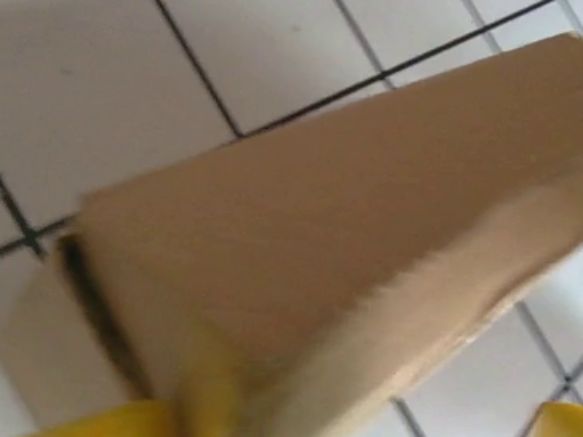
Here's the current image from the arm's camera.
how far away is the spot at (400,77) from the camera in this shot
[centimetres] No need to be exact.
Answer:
~35 centimetres.
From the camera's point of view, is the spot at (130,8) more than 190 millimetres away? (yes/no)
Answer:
Yes.
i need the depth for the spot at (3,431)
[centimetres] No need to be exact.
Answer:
~22 centimetres.
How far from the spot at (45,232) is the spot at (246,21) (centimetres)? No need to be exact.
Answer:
~14 centimetres.
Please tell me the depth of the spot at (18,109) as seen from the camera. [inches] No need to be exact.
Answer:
~10 inches.
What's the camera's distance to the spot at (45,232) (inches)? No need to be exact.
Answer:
~10 inches.
